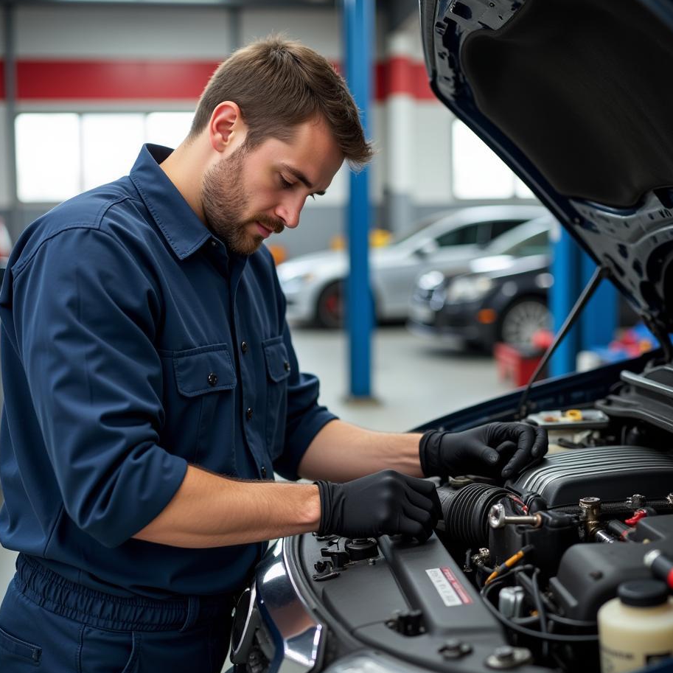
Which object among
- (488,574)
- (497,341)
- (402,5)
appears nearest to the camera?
(488,574)

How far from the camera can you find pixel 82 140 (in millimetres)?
13254

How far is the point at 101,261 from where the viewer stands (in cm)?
126

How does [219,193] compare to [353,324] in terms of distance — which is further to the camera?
[353,324]

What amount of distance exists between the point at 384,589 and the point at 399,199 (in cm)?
1225

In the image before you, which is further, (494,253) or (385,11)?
(385,11)

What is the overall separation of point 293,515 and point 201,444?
21 cm

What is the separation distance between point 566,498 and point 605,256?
0.69m

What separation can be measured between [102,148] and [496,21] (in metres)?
12.9

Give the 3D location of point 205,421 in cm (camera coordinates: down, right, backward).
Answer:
(14, -22, -141)

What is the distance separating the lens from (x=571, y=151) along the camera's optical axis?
5.38ft

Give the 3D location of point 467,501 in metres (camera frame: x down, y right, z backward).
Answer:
(0.27, 0.22, -1.42)

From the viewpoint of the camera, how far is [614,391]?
77.3 inches

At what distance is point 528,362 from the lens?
230 inches

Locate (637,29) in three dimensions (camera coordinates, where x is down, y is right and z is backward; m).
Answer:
(-0.39, 0.38, -1.10)

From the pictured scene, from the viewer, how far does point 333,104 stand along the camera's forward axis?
1450 millimetres

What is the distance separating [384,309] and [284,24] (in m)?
6.30

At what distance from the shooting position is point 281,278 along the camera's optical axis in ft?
28.9

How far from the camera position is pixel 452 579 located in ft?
3.85

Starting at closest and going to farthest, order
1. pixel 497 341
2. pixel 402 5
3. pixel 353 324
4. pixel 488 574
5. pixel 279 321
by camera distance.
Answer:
pixel 488 574
pixel 279 321
pixel 353 324
pixel 497 341
pixel 402 5

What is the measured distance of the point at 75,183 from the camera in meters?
13.4

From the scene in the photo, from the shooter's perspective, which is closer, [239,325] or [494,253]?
[239,325]

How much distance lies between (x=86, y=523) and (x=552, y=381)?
118cm
